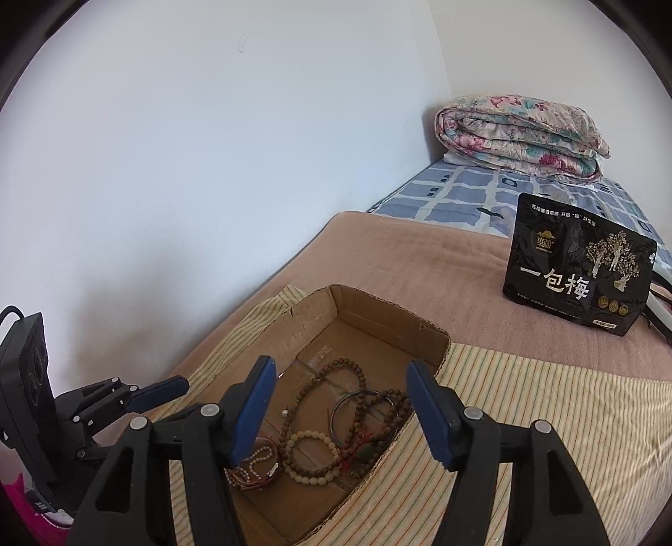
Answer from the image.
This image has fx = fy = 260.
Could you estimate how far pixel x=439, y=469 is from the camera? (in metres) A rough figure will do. 0.18
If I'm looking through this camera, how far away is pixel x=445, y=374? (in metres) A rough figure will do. 0.26
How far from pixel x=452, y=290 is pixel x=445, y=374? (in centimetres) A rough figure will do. 15
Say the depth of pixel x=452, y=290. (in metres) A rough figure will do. 0.36
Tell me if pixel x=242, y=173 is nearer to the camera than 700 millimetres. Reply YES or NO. YES
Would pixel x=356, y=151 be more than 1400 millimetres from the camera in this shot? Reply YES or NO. NO
